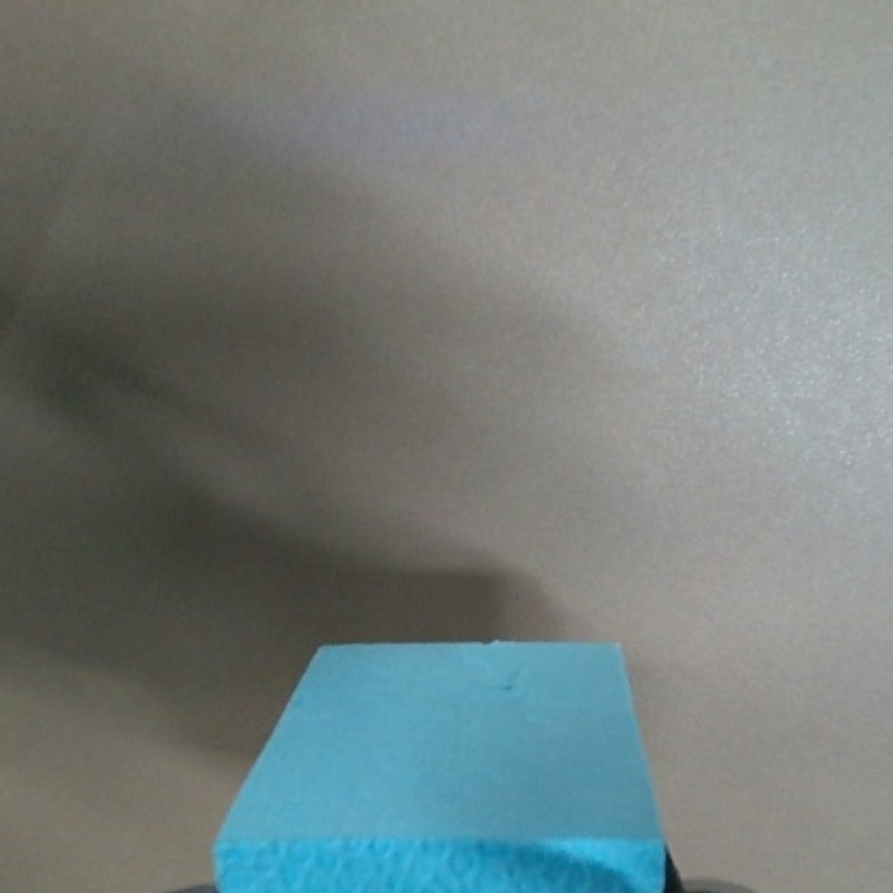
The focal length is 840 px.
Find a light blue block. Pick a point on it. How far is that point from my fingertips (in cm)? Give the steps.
Where the fingertips would meet: at (465, 829), depth ≈ 16.4 cm
Light blue block: at (441, 846), depth ≈ 10.5 cm
Forward = object depth − fingertip depth = 10.5 − 16.4 = -5.9 cm
Right of the fingertips ≈ 0.1 cm
Down from the fingertips ≈ -1.9 cm
Total distance = √(forward² + right² + down²) = √((-5.9)² + 0.1² + (-1.9)²) = 6.2 cm
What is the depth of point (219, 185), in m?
0.186
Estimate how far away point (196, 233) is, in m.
0.188
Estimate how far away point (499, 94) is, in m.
0.180
